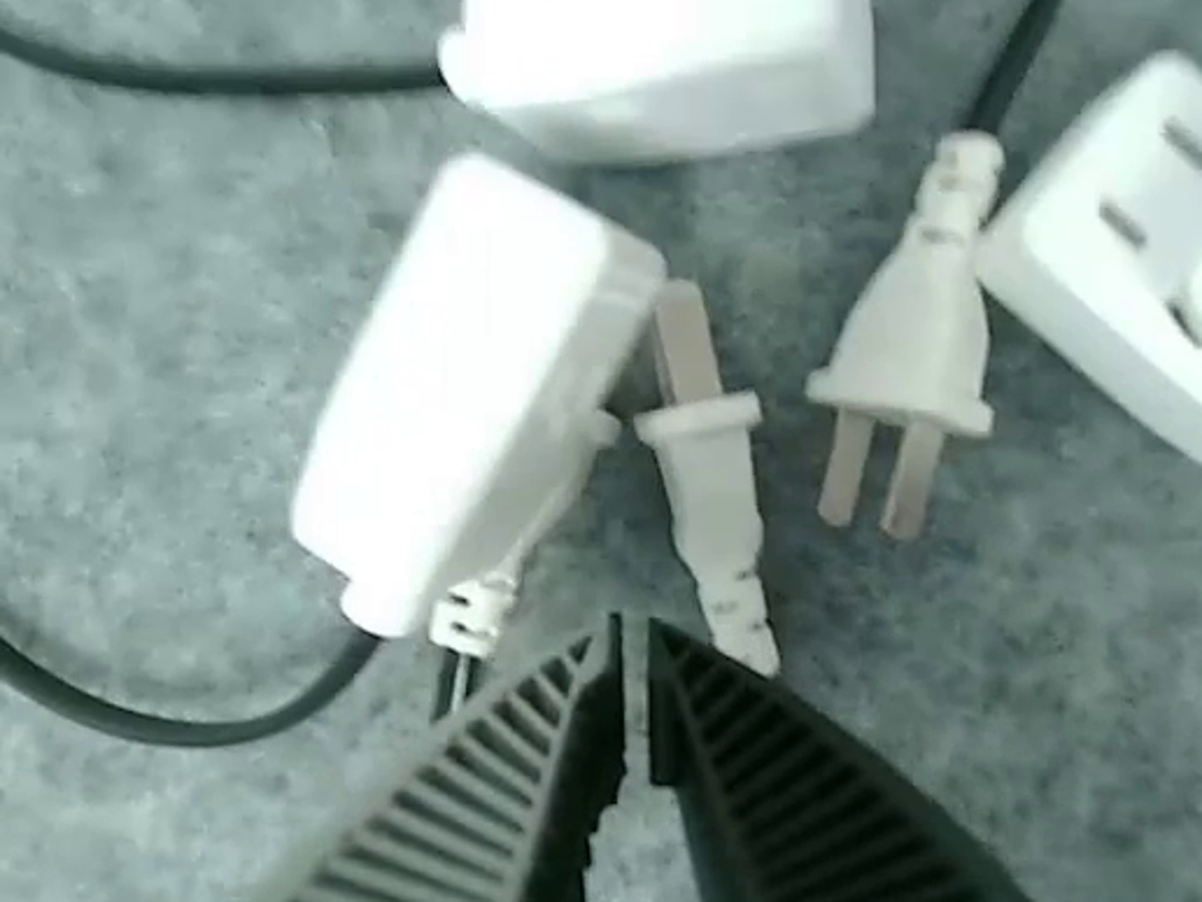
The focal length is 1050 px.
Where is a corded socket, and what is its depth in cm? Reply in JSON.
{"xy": [462, 418], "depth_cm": 11.6}
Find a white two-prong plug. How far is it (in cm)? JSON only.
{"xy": [695, 434], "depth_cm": 13.2}
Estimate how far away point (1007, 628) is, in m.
0.14
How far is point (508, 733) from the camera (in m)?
0.10
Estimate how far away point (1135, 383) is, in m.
0.13
